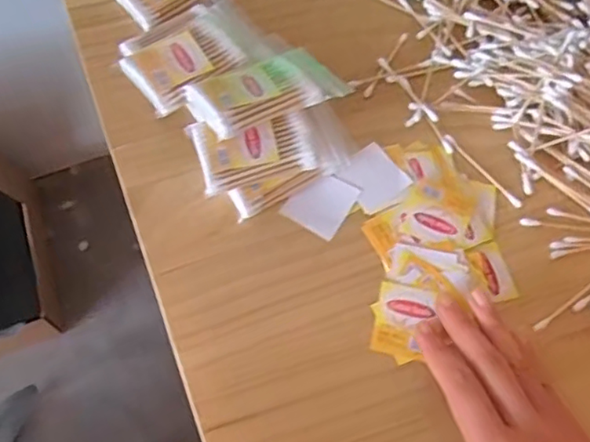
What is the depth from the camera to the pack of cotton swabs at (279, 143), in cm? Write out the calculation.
Edge pixels: (199, 161), (346, 131)
Real size parallel to the image plane ~ 9.6 cm
Size in the image = sqrt((346 - 199)**2 + (161 - 131)**2) = 150 px
Focal length ~ 590 px
Distance = focal length * real size / size in the image = 590 * 9.6 / 150 = 37.8 cm
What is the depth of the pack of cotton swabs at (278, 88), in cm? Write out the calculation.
Edge pixels: (193, 116), (329, 69)
Real size parallel to the image plane ~ 9.5 cm
Size in the image = sqrt((329 - 193)**2 + (116 - 69)**2) = 144 px
Distance = focal length * real size / size in the image = 590 * 9.5 / 144 = 38.9 cm
